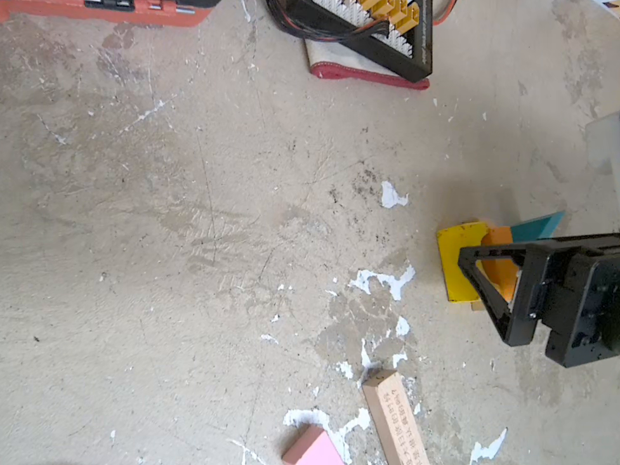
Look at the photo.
The distance from the camera to the spot at column 598, row 136 exceeds that to the spot at column 129, row 305 by 6.5 centimeters.
The spot at column 148, row 213 is at a depth of 23.9 centimeters.
Between the spot at column 357, row 316 and the spot at column 422, row 115, the distance is 18.6 centimeters.
From the lens, the spot at column 289, row 126 is about 31.2 centimeters away.
The spot at column 422, row 115 has a depth from the camera of 40.3 centimeters.
Between the spot at column 357, row 316 and the spot at column 230, row 203, the one closer to the camera is the spot at column 230, row 203.
Going straight from the spot at column 129, row 305 to the spot at column 289, row 126 covers 16.3 centimeters.
